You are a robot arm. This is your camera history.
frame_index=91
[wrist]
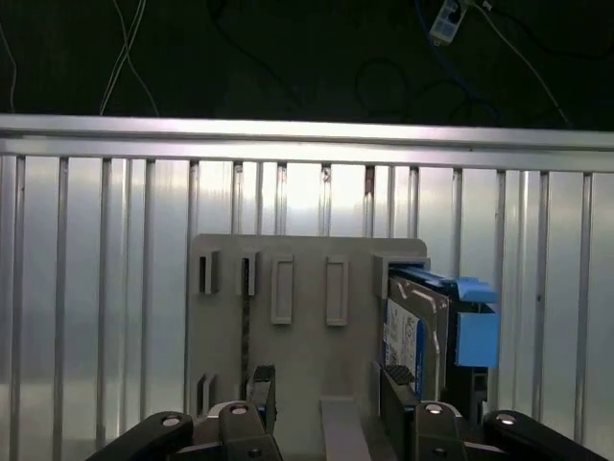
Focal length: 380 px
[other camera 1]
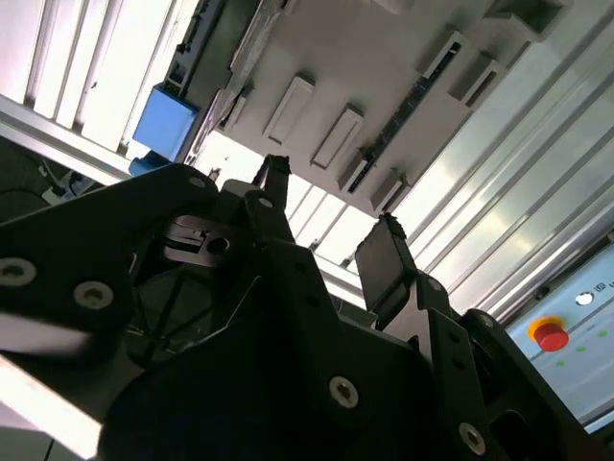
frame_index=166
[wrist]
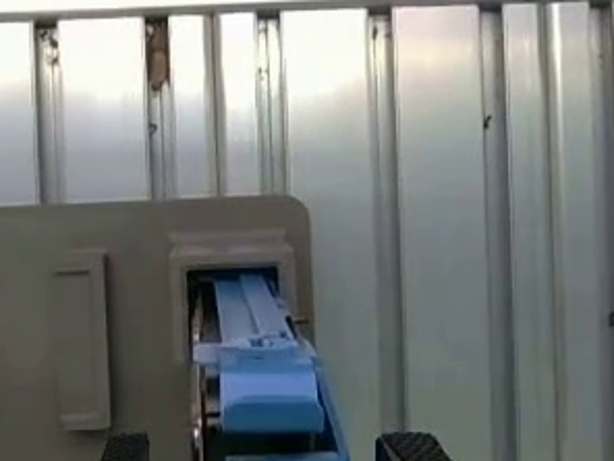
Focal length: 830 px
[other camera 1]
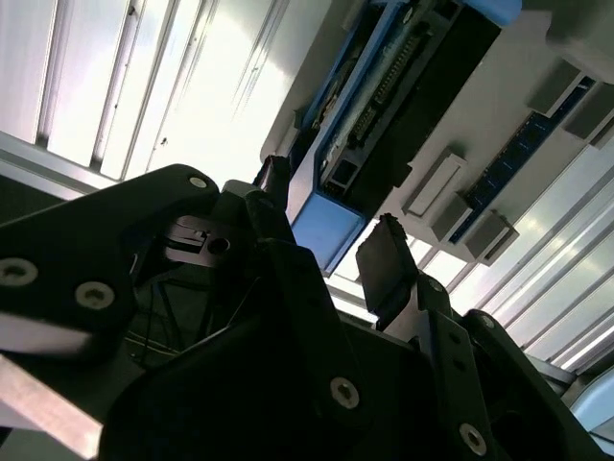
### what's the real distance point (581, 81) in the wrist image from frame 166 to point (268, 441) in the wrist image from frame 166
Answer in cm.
21.2

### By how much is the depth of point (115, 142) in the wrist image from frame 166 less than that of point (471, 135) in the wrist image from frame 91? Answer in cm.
5.5

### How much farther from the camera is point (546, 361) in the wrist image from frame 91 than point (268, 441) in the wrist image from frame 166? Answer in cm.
20.0

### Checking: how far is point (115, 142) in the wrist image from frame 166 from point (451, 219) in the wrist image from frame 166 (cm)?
12.3

